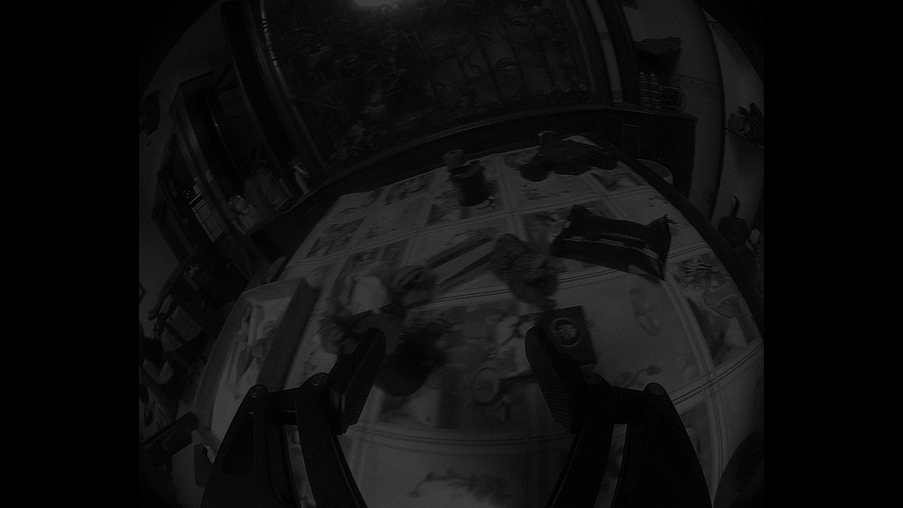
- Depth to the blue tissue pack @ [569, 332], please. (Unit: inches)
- about 6.2 in
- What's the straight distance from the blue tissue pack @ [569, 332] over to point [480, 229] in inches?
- about 8.0 in
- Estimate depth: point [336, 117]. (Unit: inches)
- about 42.5 in
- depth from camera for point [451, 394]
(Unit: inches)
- about 7.0 in
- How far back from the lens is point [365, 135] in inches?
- about 44.9 in
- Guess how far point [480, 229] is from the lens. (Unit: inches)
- about 12.9 in
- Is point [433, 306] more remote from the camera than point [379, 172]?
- no
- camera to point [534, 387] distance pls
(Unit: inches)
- about 6.3 in
